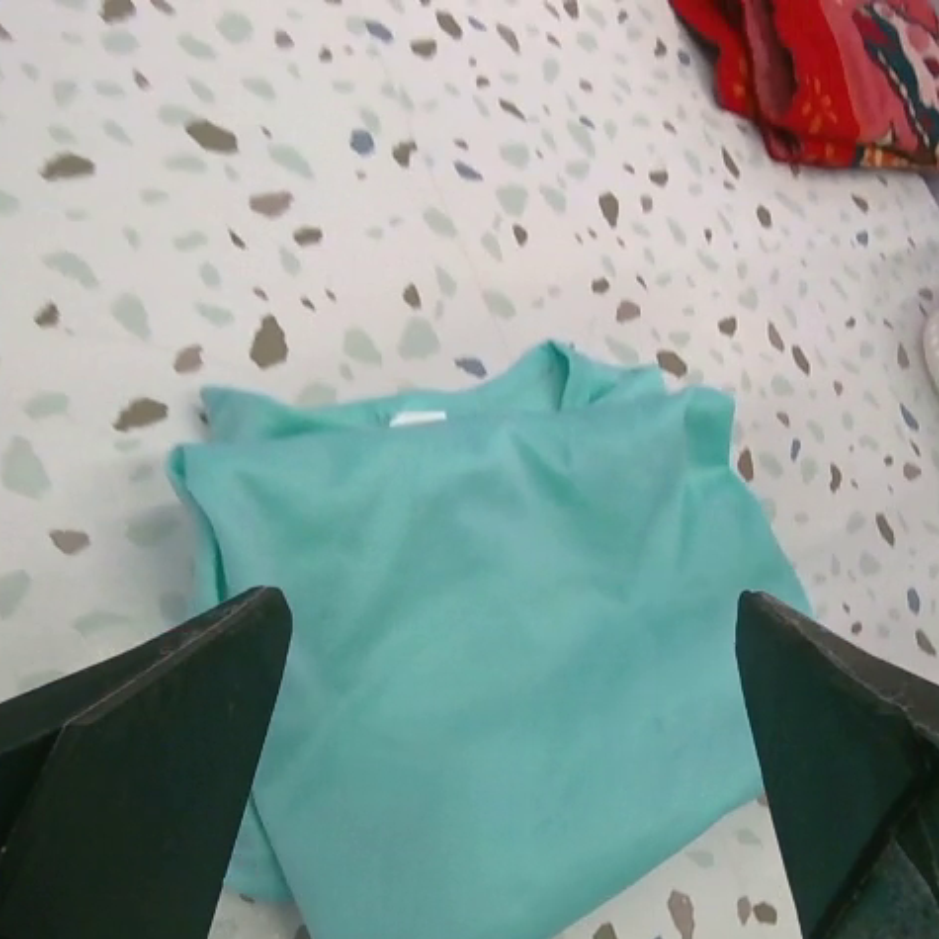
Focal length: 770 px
(1) What is the remaining forward travel for the fingers to reach the teal fabric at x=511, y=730? Report lengths in cm. Format: JSON
Solution: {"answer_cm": 3.7}
